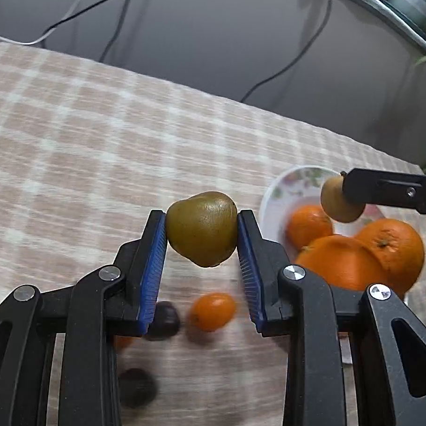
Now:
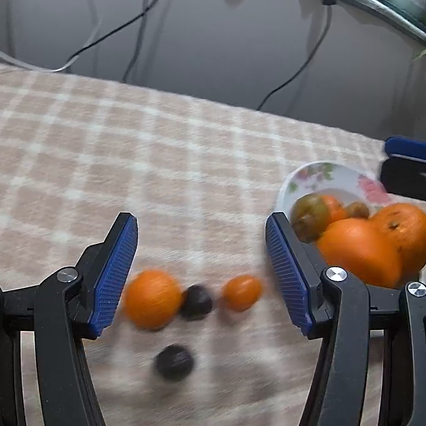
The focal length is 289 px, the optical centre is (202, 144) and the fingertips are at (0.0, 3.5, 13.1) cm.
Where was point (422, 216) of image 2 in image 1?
[414, 235]
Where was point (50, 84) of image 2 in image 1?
[19, 58]
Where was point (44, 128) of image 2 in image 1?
[7, 107]
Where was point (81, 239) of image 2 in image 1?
[36, 240]
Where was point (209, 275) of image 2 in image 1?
[178, 289]
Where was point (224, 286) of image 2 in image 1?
[193, 304]
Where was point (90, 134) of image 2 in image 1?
[56, 117]
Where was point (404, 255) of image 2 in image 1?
[393, 276]
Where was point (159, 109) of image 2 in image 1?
[135, 93]
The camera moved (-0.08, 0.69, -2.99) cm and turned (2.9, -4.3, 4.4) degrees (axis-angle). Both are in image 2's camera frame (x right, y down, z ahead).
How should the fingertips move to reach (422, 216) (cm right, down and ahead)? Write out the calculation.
In image 1: (414, 235)
Lens distortion: noticeable, but triangulation still works here
Without the rotation = (414, 235) rotated by (-2.9, 4.3, -4.4) degrees = (461, 239)
Shift in x = 461 - 422 = 39 px
Pixels from centre = 461 - 202 = 259 px
Depth = (focal length * move right - pixels from centre * move ahead) / shift = (289 * (-0.08) - 259 * (-2.99)) / 39 = (-23.12 - (-774.41)) / 39 = 751.29 / 39 = 19.3 cm
Right of the camera: about 19.3 cm
Down from the camera: about 6.3 cm
From the fingertips = (right, down, depth) - fingertips = (19.3, 6.3, 19.3) - (0.0, 3.5, 13.1) = (19.3, 2.8, 6.2) cm
Would closing now pinch that exact spot? no
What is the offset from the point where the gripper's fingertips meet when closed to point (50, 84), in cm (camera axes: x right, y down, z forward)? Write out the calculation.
In image 1: (19, 58)
Lens distortion: too large to triangulate
Estimated depth: about 28.6 cm
Right of the camera: about -16.9 cm
Down from the camera: about -6.7 cm
From the fingertips = (right, down, depth) - fingertips = (-16.9, -6.7, 28.6) - (0.0, 3.5, 13.1) = (-16.9, -10.2, 15.5) cm
Would closing now pinch that exact spot? no
